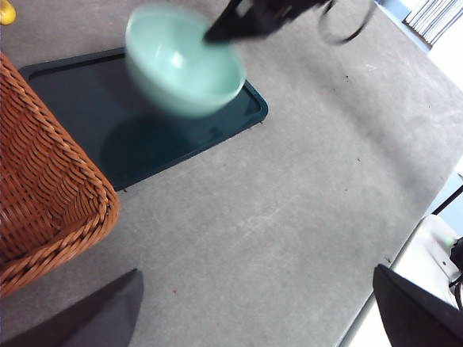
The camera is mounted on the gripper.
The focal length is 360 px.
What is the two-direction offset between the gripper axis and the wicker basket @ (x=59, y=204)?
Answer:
left: 165mm; down: 43mm
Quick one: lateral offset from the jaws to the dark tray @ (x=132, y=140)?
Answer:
left: 136mm
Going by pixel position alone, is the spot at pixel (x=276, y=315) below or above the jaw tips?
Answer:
below
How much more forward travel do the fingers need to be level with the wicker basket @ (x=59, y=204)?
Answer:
169mm
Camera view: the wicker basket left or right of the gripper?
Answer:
left
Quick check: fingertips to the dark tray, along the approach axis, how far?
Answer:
273mm
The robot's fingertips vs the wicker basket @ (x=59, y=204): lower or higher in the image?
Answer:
lower
